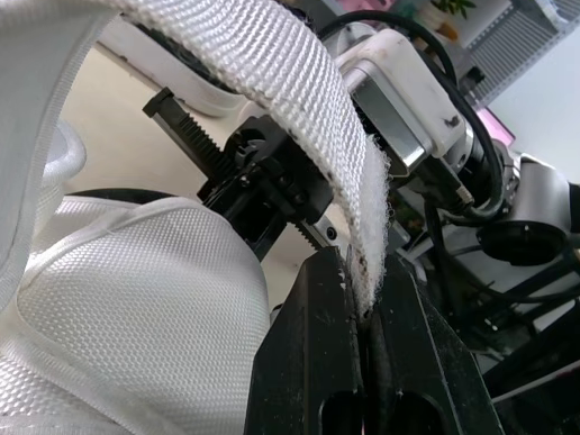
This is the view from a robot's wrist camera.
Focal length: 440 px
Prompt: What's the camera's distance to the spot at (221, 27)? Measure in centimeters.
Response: around 6.6 cm

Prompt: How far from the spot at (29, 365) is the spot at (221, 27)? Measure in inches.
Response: around 3.0 in

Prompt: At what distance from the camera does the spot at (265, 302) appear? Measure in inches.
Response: around 6.2 in

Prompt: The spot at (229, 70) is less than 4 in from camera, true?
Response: yes

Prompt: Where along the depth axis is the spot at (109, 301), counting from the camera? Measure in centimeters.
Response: around 11.0 cm

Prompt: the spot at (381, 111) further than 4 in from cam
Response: yes

